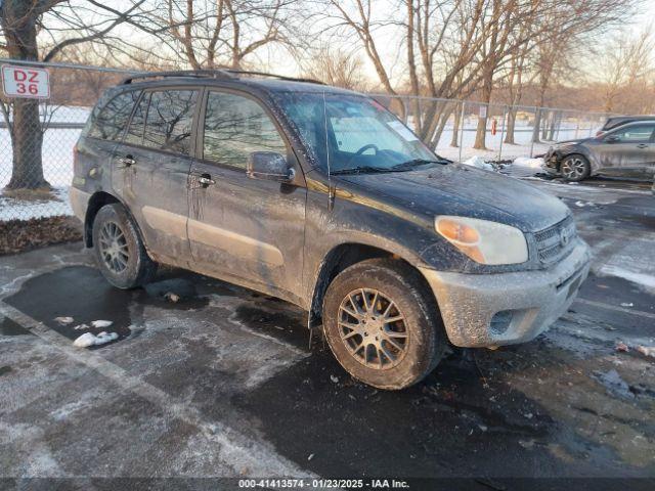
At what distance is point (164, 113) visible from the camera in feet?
14.0

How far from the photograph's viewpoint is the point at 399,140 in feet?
13.9

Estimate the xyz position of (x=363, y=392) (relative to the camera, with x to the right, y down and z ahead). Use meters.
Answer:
(0.23, 0.94, 3.15)

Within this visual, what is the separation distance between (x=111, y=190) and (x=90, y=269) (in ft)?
4.00

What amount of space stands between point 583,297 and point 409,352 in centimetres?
278

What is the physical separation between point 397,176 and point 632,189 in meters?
11.1

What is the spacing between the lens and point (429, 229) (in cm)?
291

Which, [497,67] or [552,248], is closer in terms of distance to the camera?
[552,248]

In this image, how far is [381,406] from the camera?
2994 millimetres

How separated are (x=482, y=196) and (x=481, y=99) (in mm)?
26472

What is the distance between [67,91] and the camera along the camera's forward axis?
958 centimetres

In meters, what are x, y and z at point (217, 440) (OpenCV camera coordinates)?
(-0.59, 1.04, 2.63)

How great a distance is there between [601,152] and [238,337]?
12085mm

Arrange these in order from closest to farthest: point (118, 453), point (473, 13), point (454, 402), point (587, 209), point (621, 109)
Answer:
point (118, 453), point (454, 402), point (587, 209), point (473, 13), point (621, 109)

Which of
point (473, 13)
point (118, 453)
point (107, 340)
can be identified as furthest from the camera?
point (473, 13)

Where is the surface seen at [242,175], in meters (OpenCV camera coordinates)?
(-0.63, -0.52, 3.64)

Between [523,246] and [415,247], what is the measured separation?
2.16 feet

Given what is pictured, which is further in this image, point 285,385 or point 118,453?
point 285,385

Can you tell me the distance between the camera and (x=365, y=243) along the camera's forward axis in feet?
10.1

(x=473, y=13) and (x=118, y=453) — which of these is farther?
(x=473, y=13)

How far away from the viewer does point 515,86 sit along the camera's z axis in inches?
1210

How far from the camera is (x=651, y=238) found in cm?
727

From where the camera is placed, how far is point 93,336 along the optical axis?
3.74 m
